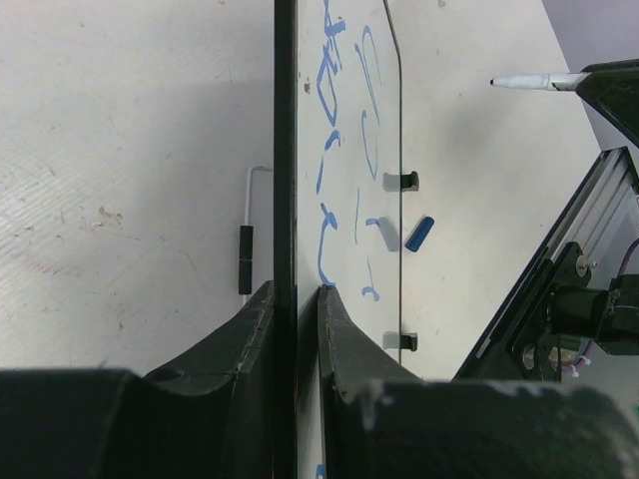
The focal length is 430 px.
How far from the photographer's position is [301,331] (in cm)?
11.8

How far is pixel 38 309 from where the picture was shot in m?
0.26

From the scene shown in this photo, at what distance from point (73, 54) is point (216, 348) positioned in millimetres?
271

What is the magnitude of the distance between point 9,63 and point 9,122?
36mm

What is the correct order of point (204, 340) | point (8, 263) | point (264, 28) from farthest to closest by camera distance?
point (264, 28) → point (8, 263) → point (204, 340)

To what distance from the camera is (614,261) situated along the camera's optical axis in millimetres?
669

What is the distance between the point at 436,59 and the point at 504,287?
27.5cm

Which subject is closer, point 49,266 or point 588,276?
point 49,266

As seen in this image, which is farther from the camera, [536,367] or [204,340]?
[536,367]

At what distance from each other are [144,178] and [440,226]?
29.7cm

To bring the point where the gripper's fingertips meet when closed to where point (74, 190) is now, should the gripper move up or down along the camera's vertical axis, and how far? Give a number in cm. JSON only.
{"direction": "up", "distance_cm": 5.1}

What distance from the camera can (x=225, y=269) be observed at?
330 mm

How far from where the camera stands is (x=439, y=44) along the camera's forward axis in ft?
1.50

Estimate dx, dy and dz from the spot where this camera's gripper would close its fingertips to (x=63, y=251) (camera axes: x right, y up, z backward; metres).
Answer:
(-0.156, 0.011, -0.122)

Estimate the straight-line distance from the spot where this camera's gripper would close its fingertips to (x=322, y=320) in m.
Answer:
0.04

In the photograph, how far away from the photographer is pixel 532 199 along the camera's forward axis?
1.807 feet

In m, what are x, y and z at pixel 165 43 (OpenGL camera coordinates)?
(-0.110, 0.140, -0.306)

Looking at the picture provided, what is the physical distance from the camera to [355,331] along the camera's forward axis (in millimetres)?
99

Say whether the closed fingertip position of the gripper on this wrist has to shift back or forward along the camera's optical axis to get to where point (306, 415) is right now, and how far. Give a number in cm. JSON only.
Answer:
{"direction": "back", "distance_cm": 2.8}

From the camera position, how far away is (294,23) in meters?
0.12

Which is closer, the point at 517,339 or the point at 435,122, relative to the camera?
the point at 435,122

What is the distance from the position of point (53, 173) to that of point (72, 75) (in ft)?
0.21

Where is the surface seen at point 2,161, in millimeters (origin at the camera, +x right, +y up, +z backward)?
(-190, 47, -255)

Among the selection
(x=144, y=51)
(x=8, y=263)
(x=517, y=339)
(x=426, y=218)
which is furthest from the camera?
(x=517, y=339)

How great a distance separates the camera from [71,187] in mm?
274

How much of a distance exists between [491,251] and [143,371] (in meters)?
0.39

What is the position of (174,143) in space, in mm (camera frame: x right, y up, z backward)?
(-104, 69, -309)
